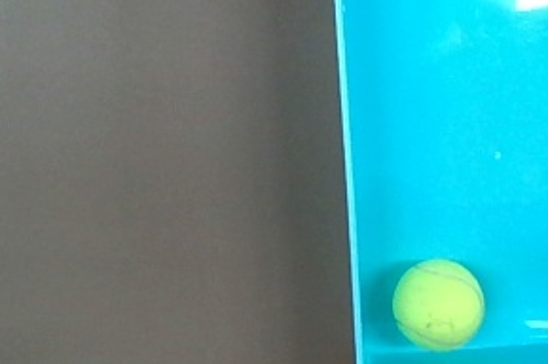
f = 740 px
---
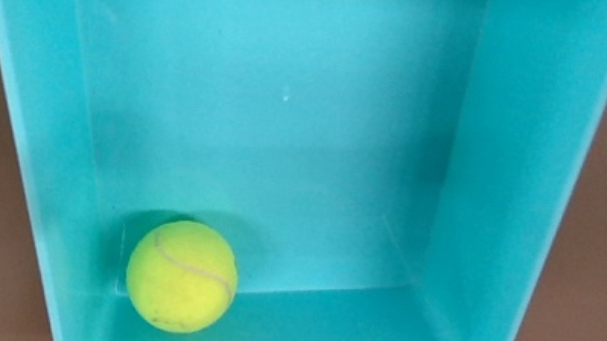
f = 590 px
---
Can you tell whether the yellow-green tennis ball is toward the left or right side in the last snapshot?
left
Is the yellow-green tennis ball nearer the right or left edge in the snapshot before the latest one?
right
